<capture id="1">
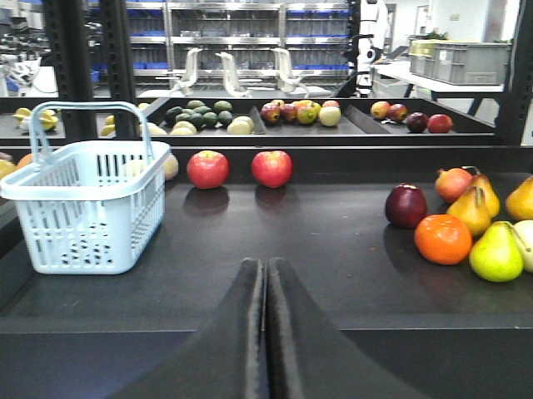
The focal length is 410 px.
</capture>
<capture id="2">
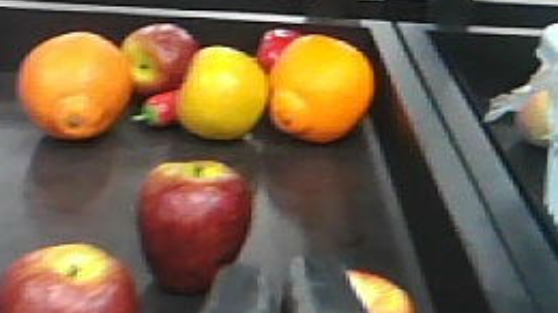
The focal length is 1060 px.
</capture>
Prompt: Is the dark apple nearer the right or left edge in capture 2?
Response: left

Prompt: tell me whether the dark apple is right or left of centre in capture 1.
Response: right

